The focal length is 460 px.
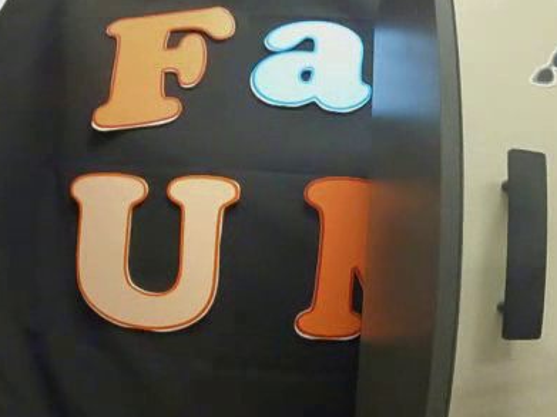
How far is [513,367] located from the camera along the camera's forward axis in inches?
11.95

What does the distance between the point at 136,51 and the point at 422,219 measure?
754mm

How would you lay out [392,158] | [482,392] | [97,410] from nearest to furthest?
[482,392], [392,158], [97,410]

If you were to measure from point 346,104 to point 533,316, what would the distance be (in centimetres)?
65.5

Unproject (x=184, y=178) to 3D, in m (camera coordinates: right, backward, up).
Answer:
(-0.170, -0.807, 0.062)

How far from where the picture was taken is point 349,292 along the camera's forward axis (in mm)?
751

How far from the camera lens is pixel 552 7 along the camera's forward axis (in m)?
0.345

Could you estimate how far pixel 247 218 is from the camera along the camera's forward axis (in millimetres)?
786

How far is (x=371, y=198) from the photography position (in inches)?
26.46

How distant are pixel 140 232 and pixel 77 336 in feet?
0.885

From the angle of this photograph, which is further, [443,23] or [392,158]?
[392,158]

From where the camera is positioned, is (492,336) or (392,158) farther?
(392,158)

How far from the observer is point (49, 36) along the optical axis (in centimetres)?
88.1

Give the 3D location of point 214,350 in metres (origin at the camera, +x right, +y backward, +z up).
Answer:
(-0.117, -0.763, -0.283)

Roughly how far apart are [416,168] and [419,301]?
0.141m

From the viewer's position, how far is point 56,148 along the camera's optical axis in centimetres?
84.3

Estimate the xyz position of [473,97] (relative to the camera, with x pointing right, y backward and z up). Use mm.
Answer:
(157, -339, 106)

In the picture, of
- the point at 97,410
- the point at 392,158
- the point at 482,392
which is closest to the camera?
the point at 482,392

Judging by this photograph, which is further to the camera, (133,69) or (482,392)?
(133,69)

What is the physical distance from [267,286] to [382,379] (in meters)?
0.331

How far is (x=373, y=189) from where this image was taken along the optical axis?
64.6cm

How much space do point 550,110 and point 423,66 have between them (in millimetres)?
130

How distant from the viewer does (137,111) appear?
847 millimetres
